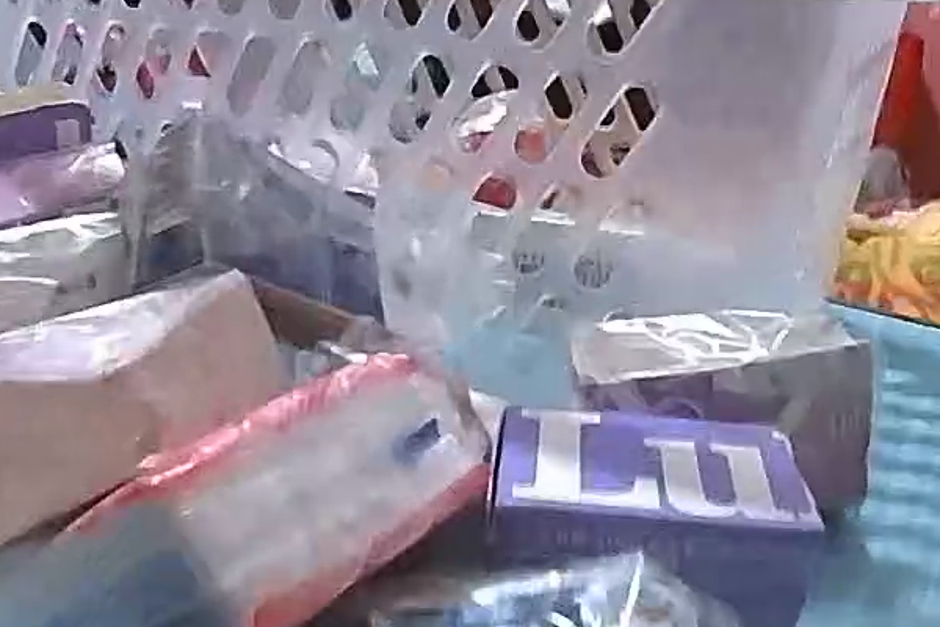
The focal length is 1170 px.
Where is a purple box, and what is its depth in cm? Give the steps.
Pixel: (713, 502)
Edge pixels: (503, 420), (809, 589)
Size in pixels = sqrt((809 - 503)^2 + (589 - 420)^2) = 350 px
Real size ≈ 5.6 cm
Depth = focal length * real size / size in pixels = 1170 * 5.6 / 350 = 18.7 cm
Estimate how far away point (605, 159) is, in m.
0.25
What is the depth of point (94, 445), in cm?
13.8
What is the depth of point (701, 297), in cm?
25.9
